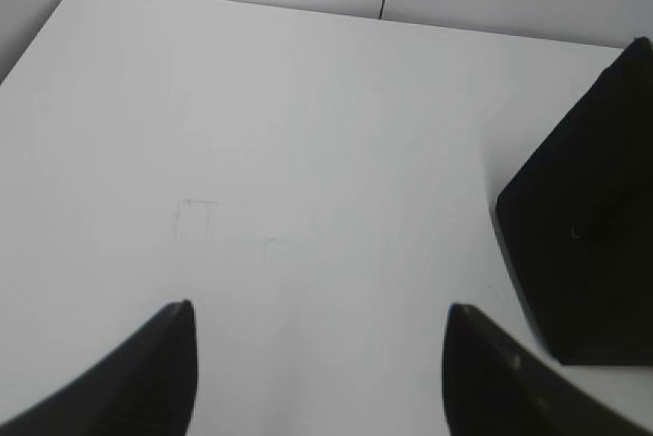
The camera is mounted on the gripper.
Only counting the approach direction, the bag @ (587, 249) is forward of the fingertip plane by 0.18 meters.
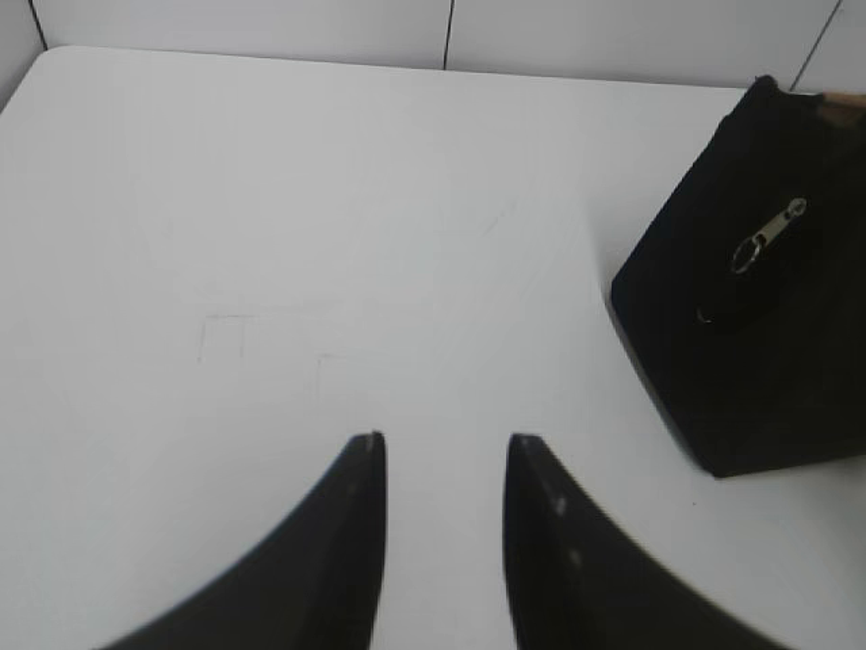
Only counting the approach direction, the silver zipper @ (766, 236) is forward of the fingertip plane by 0.20 meters.
